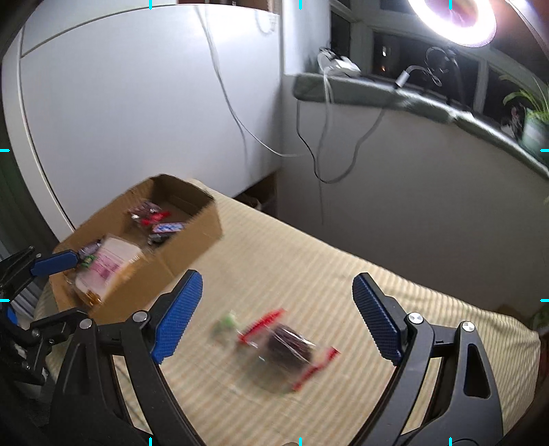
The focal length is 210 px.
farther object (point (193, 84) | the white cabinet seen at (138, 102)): Point (193, 84)
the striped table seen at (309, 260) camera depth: 267 mm
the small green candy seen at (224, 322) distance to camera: 205 mm
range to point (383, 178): 500 mm
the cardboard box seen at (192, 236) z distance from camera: 245 mm
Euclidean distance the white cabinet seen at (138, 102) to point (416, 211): 680 mm
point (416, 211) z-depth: 474 mm
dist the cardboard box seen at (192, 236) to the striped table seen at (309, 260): 151 mm
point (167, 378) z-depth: 147 mm
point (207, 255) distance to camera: 278 mm
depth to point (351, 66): 473 mm
